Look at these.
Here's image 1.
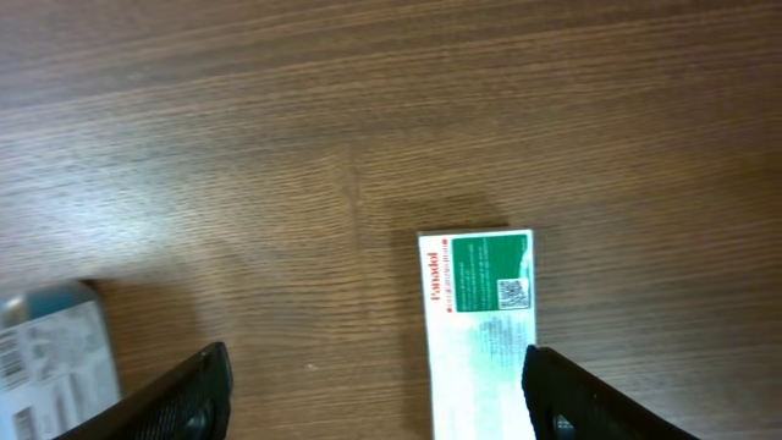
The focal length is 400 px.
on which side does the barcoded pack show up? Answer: left
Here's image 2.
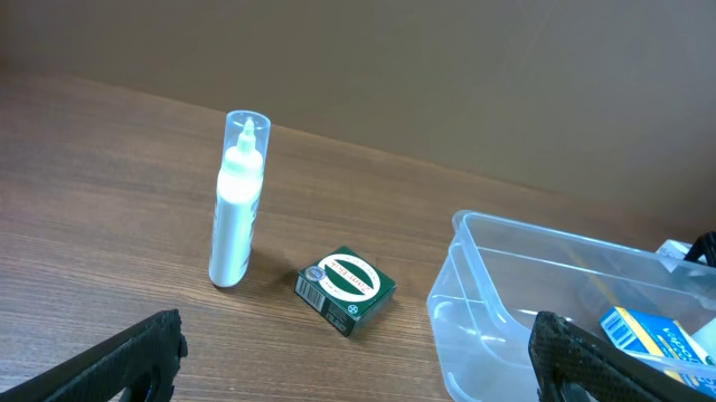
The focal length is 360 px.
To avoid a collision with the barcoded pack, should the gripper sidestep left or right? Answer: left
